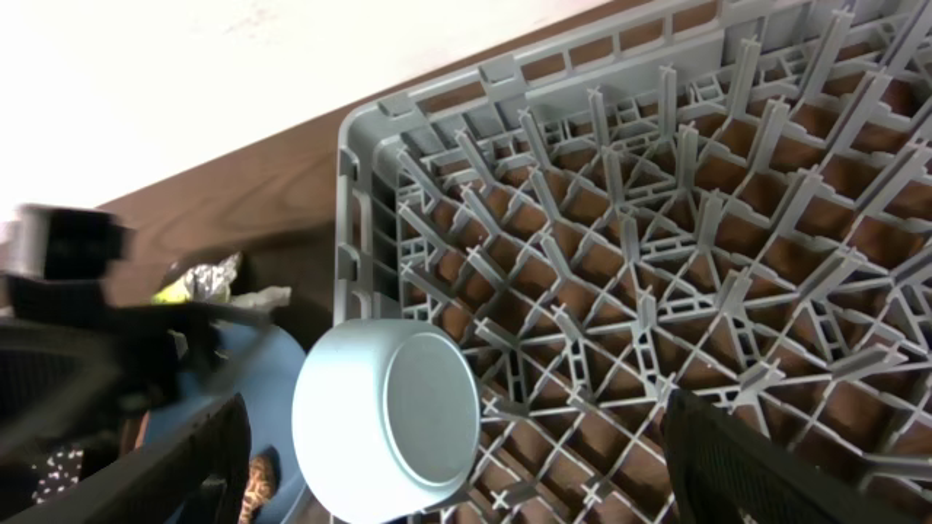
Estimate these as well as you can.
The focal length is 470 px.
Q: Is the fingertip distance to the rack at (657, 219) shorter than 800 millimetres? Return a boolean.
A: True
